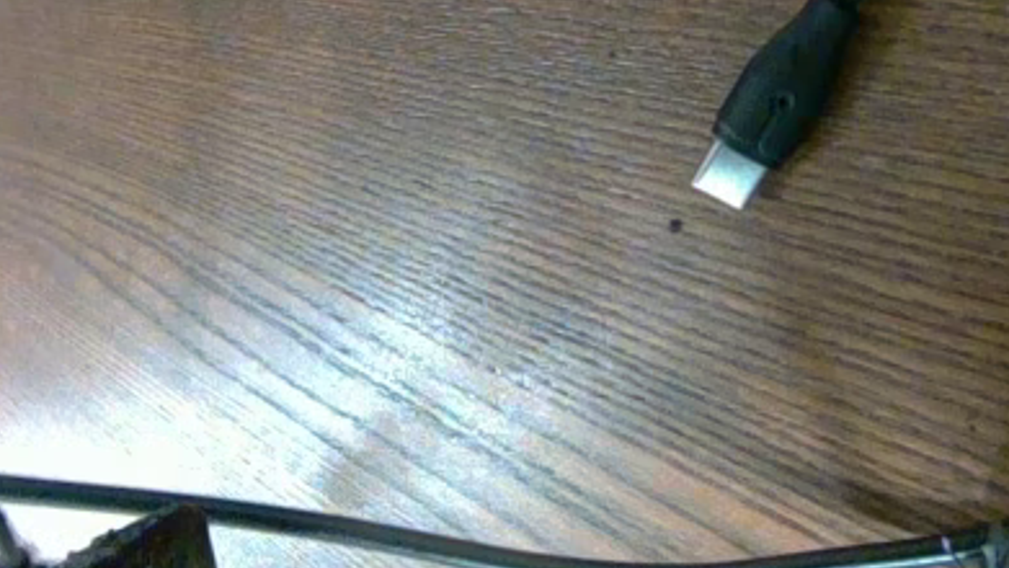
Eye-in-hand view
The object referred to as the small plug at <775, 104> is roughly 3 cm long.
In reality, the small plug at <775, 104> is 1 cm wide.
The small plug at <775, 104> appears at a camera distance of 10 cm.
